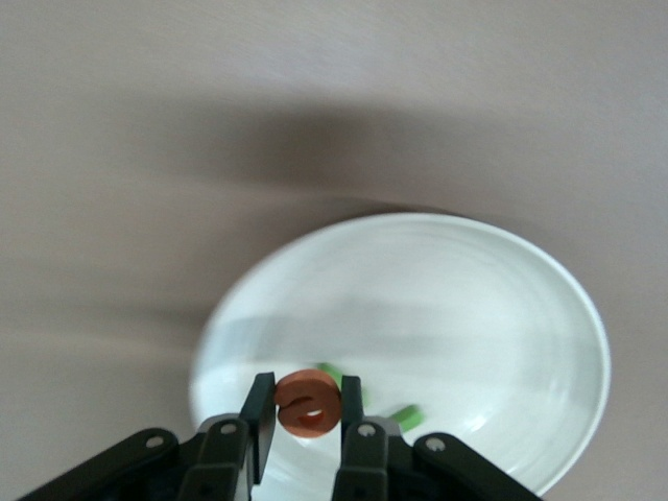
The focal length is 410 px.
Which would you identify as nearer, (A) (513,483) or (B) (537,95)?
(A) (513,483)

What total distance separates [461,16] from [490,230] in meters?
0.086

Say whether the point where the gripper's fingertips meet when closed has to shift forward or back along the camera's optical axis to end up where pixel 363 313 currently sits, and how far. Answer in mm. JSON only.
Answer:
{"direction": "forward", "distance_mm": 38}

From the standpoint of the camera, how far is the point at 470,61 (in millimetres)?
165

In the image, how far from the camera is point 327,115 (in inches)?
6.80

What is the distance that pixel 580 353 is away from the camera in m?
0.193

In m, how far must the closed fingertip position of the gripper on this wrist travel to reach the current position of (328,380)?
0.022

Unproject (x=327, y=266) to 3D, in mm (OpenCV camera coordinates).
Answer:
(-4, 7, 190)

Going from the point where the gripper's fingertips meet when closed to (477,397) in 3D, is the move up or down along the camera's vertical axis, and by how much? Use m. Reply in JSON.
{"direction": "down", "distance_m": 0.020}

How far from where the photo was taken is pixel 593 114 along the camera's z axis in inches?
6.77

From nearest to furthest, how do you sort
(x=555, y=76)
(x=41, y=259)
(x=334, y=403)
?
1. (x=334, y=403)
2. (x=555, y=76)
3. (x=41, y=259)

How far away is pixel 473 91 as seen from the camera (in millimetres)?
169

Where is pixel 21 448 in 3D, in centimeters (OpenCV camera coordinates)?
(-19.0, 11.8, 24.2)

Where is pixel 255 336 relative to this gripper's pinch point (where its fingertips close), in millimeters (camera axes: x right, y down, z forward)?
(-30, -18, 37)

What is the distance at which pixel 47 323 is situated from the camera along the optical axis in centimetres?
21.0

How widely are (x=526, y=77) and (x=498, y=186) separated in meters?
0.046

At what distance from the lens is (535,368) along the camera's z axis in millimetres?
210

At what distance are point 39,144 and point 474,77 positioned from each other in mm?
191

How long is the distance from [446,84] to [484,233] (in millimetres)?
65

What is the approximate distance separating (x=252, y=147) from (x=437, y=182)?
0.084m

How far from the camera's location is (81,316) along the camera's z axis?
0.684 feet

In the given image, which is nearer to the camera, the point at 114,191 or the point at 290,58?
the point at 290,58

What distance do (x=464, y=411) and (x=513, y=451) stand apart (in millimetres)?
35

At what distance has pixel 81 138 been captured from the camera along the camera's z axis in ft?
0.579

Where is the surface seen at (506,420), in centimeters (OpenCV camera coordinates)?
(9.4, 9.3, 22.2)

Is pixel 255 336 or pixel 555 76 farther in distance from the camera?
pixel 255 336

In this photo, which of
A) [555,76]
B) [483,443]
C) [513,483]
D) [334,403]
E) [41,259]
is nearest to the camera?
[513,483]
